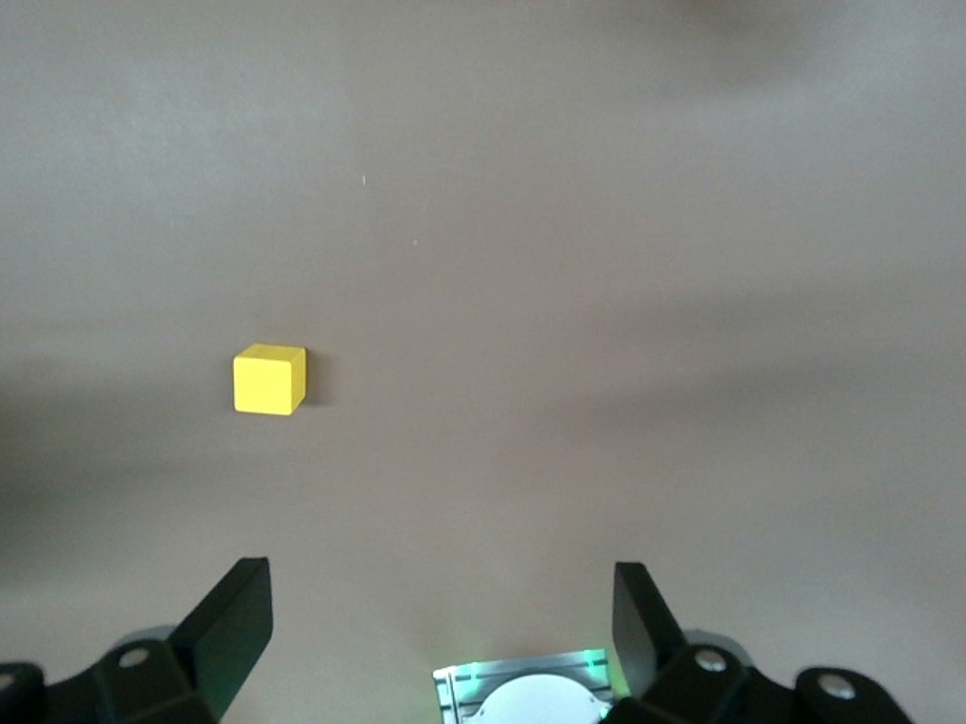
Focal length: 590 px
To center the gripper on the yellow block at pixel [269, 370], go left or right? left
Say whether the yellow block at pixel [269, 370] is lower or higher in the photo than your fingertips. higher
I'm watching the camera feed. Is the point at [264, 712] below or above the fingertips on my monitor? below
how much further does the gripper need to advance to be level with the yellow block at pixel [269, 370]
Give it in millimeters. 337 millimeters
